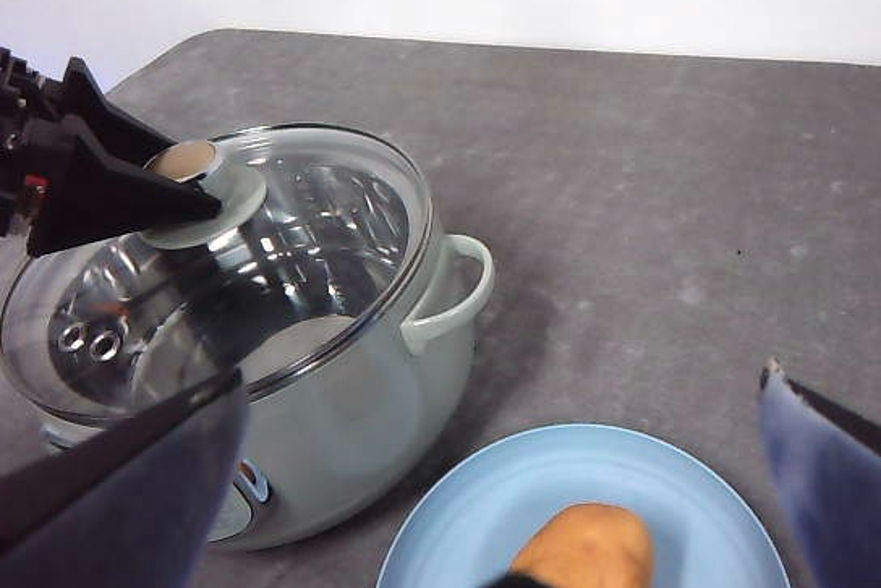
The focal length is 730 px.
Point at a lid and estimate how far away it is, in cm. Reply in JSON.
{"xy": [115, 323], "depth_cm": 44.8}
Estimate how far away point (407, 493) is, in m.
0.43
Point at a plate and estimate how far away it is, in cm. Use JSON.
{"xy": [721, 580], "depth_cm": 36.3}
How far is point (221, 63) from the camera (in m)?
0.93
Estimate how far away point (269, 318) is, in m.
0.51
